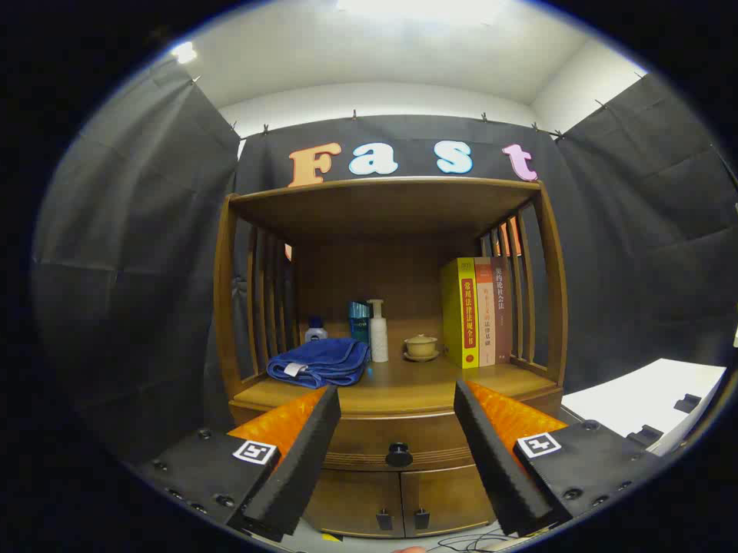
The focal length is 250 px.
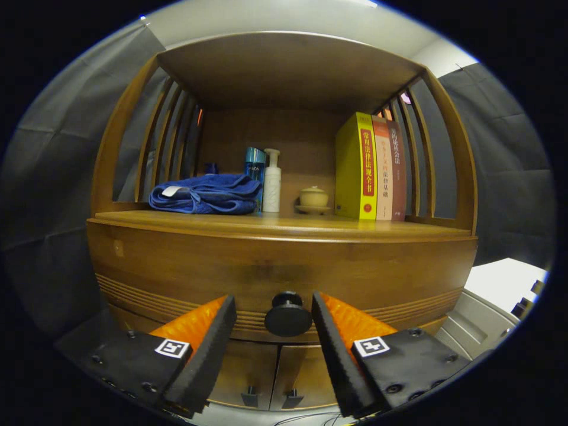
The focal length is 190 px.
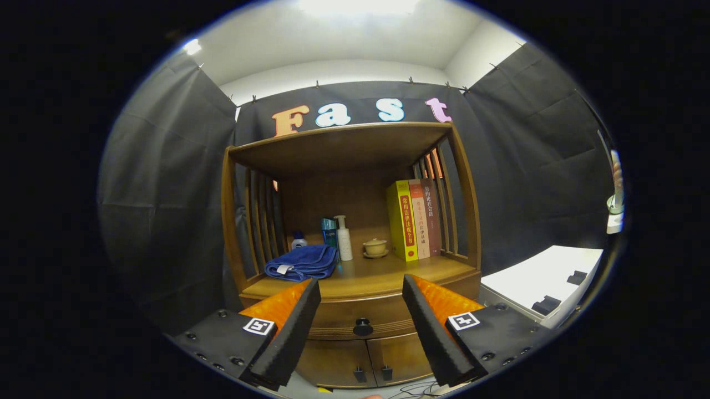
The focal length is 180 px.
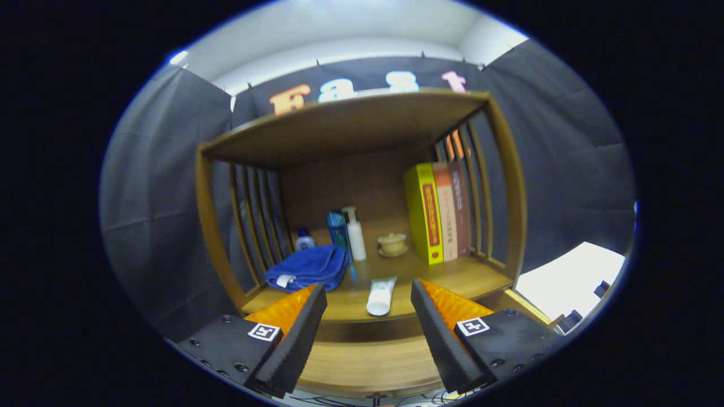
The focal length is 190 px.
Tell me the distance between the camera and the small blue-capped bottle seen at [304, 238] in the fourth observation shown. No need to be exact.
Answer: 590 mm.
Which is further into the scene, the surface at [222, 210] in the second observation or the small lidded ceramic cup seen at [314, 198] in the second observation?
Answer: The small lidded ceramic cup seen at [314, 198] in the second observation.
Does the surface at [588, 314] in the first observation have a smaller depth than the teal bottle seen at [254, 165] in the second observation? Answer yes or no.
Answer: No.
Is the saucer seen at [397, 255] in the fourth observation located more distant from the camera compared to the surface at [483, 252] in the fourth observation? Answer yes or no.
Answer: Yes.
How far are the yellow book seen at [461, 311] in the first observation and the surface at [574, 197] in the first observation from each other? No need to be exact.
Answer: 1377 mm.
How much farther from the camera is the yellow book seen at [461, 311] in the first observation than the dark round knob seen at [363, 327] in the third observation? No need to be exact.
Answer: 231 mm.
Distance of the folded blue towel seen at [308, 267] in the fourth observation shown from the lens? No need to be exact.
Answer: 398 mm.
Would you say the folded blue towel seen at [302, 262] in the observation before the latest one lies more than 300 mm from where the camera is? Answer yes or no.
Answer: Yes.
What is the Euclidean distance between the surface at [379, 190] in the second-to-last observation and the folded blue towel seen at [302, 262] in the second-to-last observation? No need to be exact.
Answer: 439 mm.
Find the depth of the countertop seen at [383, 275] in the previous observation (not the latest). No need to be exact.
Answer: 446 mm.
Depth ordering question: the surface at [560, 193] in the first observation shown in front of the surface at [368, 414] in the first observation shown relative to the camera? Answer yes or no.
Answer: No.
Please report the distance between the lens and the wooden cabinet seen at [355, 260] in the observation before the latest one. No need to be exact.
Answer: 633 mm.
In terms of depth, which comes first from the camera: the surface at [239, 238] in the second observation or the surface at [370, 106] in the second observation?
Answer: The surface at [239, 238] in the second observation.
